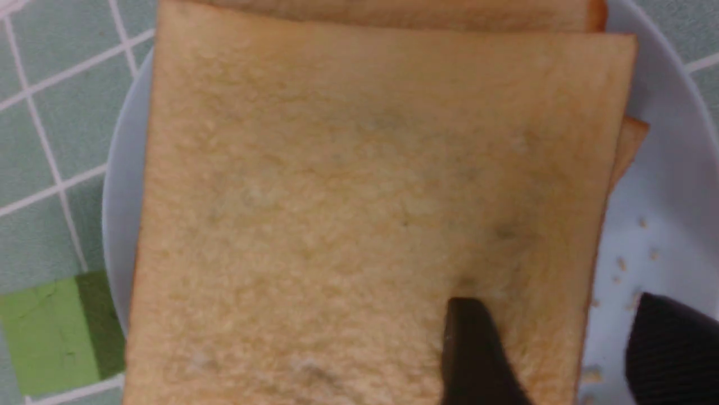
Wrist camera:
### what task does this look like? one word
sandwich-making

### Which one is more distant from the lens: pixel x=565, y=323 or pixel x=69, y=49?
Pixel x=69, y=49.

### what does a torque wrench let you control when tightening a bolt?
how much torque is applied

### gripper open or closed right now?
open, jaws apart

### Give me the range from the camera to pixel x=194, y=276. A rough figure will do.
12cm.

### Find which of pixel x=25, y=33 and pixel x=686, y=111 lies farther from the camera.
Pixel x=25, y=33.

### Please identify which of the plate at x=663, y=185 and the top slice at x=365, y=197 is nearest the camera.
The top slice.

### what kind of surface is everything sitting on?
green with a white grid

